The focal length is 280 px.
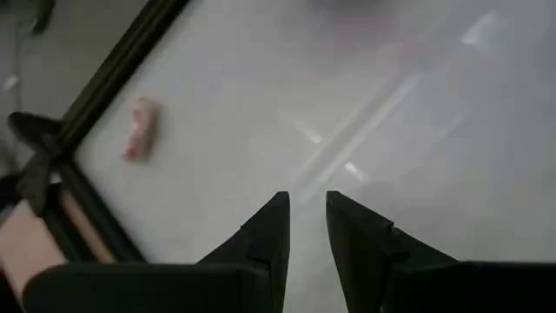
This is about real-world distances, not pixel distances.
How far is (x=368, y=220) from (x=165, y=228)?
287 mm

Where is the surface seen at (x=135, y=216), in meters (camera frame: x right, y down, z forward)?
(-0.170, 0.066, 0.328)

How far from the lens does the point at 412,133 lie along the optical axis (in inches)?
10.02

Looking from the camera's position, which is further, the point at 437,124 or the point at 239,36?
the point at 239,36

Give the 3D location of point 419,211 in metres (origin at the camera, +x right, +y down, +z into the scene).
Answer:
(0.121, 0.045, 0.244)

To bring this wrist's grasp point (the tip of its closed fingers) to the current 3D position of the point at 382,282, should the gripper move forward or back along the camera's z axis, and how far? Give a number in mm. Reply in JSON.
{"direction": "back", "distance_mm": 49}

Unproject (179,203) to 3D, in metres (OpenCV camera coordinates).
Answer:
(-0.112, 0.049, 0.313)

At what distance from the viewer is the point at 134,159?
13.02 inches

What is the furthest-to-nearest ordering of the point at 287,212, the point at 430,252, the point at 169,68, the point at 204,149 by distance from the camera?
1. the point at 169,68
2. the point at 204,149
3. the point at 287,212
4. the point at 430,252

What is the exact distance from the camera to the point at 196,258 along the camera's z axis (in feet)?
0.978

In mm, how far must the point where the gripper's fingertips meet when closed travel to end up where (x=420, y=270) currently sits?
63

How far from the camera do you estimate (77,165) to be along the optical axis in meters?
0.365

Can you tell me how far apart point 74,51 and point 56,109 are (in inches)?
11.63

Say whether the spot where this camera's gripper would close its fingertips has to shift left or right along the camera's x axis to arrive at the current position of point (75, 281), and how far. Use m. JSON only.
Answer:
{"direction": "left", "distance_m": 0.035}

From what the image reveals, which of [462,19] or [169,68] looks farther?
[169,68]

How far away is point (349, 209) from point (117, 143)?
1.143 ft

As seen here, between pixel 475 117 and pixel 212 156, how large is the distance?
25.5cm

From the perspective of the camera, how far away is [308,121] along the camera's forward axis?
28.4cm

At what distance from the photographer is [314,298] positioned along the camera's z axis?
258 mm

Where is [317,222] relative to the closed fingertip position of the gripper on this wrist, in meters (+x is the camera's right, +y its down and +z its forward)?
(0.025, 0.040, 0.158)

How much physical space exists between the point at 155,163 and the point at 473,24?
35.5 cm

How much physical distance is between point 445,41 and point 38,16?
195.0 centimetres

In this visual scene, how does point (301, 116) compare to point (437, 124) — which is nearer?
point (437, 124)

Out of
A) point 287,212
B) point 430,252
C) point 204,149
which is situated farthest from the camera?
point 204,149

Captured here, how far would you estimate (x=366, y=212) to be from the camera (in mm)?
86

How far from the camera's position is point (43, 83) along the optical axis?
137.5 centimetres

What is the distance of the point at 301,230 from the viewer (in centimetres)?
27.1
